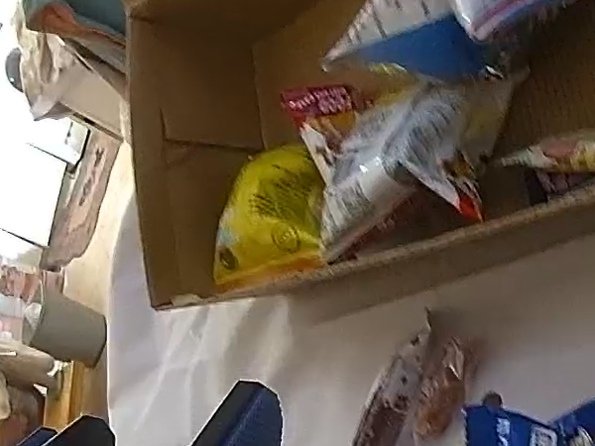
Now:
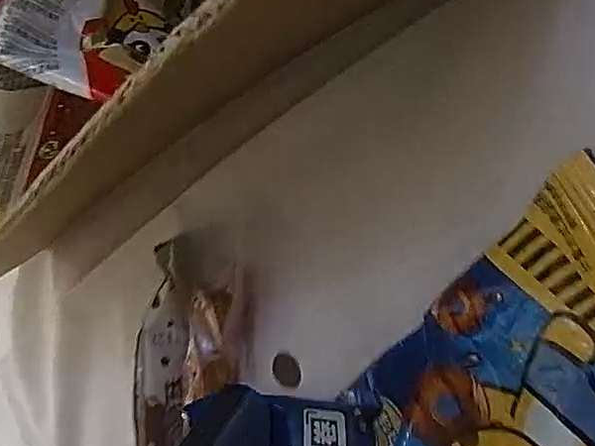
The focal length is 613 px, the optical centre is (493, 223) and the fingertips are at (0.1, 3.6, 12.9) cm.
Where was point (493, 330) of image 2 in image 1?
out of view
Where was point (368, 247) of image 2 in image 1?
[569, 339]
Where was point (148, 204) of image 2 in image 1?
[412, 284]
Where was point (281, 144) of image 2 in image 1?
[527, 270]
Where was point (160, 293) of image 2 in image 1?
[420, 337]
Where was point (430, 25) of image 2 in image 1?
out of view
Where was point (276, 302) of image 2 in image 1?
[494, 361]
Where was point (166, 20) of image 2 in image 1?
[477, 175]
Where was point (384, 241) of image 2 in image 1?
[579, 338]
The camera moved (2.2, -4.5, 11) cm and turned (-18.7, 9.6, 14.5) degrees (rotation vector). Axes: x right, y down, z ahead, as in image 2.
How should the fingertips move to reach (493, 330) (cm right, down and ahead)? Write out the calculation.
Match in image 1: out of view, so can't triangulate
Depth by eye ≈ 11.4 cm
Right of the camera = (x − centre x) × depth / focal length = (493 − 493) × 11.4 / 613 = 0.0 cm
Down from the camera = (y − centre y) × depth / focal length = (330 − 223) × 11.4 / 613 = 2.0 cm
Offset = (right, down, depth) − fingertips = (0.0, 2.0, 11.4) − (0.1, 3.6, 12.9) = (-0.1, -1.6, -1.5) cm
Between the fingers? no
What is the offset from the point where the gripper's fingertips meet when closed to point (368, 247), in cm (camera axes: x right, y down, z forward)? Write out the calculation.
Match in image 1: (569, 339)
Lens distortion: small
Without the rotation = (569, 339) rotated by (18.7, -9.6, -14.5) degrees = (467, 129)
Shift in y = 129 − 247 = -118 px
Pixels from centre = 129 − 223 = -94 px
Depth = (focal length × move down − pixels from centre × move ahead) / shift = (613 × (-4.5) − (-94) × 11) / (-118) = (-2758.5 − (-1034)) / (-118) = -1724.5 / (-118) = 14.6 cm
Right of the camera = (x − centre x) × depth / focal length = (368 − 493) × 14.6 / 613 = -3.0 cm
Down from the camera = (y − centre y) × depth / focal length = (247 − 223) × 14.6 / 613 = 0.6 cm
Offset = (right, down, depth) − fingertips = (-3.0, 0.6, 14.6) − (0.1, 3.6, 12.9) = (-3.1, -3.0, 1.7) cm
Between the fingers? no
